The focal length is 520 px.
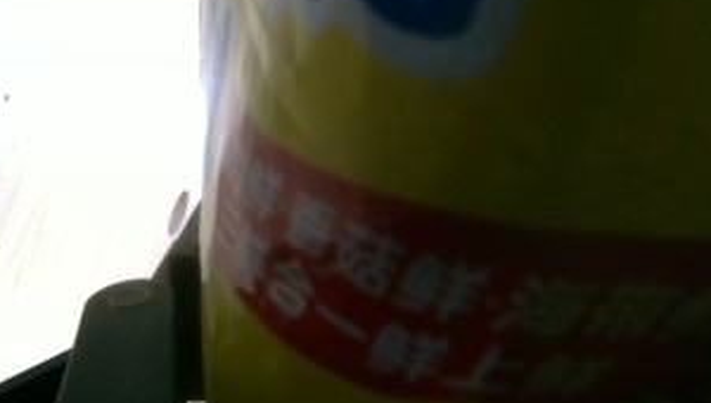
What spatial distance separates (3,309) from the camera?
27.2 cm

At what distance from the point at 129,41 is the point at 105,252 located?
0.17 meters

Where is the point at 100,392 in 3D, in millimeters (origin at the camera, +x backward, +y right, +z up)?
(-63, -32, -24)

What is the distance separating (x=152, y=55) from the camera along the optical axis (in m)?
0.37

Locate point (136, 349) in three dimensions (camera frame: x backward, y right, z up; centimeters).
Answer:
(-7.1, -3.0, -2.1)

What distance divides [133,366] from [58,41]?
239mm

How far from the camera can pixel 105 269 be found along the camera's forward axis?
405 millimetres

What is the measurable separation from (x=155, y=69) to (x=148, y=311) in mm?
355

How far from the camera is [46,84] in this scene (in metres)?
0.25

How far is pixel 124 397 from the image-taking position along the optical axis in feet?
0.21

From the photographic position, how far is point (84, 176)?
1.053 feet

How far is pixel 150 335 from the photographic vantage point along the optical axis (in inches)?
2.90

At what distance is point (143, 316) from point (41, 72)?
22.0 centimetres

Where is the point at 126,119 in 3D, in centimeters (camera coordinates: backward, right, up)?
(-36.2, -16.6, 6.0)

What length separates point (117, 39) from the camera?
1.020 feet

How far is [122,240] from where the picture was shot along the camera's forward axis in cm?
42.3
